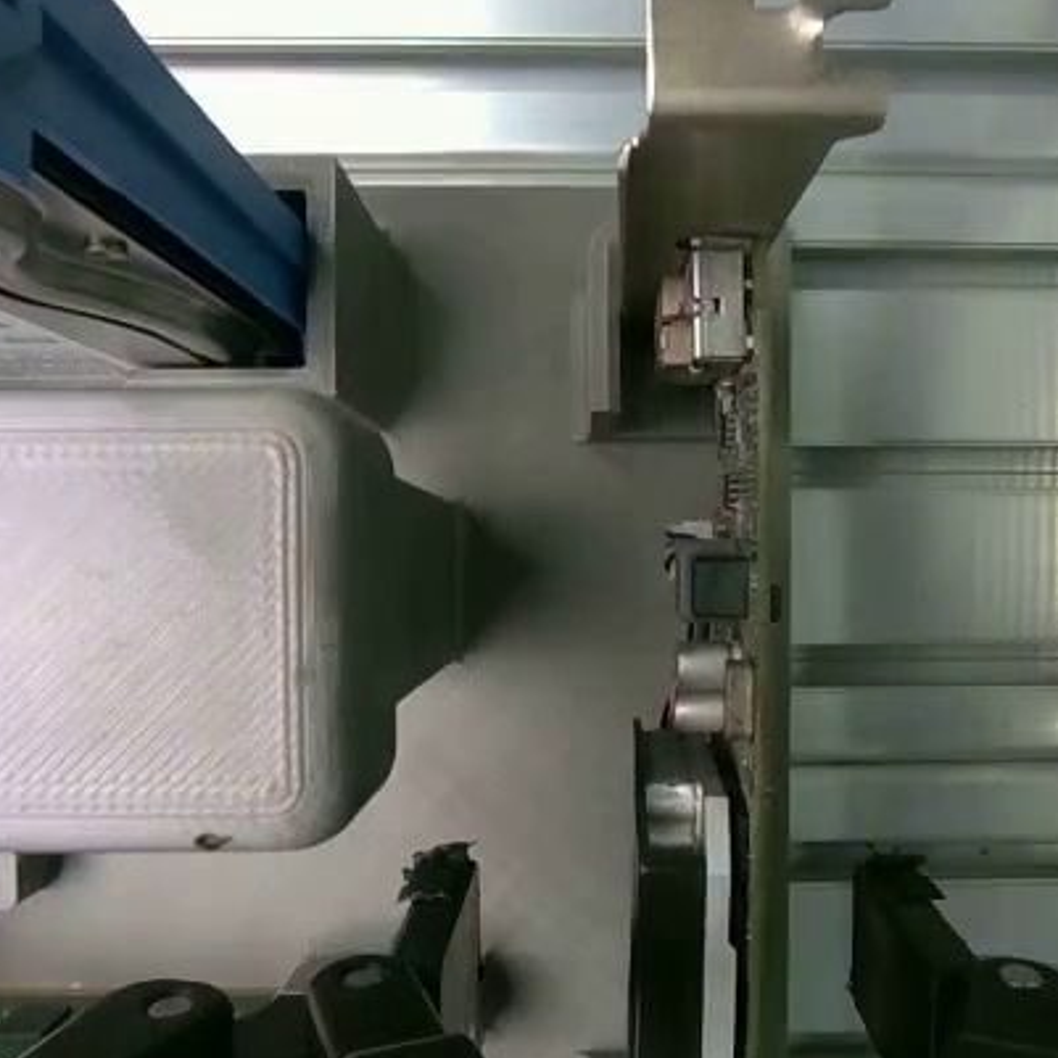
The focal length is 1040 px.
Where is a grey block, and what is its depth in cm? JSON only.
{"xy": [114, 618], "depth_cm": 6.1}
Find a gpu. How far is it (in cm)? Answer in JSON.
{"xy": [689, 824], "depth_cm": 13.0}
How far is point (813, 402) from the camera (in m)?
0.21
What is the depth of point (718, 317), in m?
0.12
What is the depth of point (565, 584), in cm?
20.4
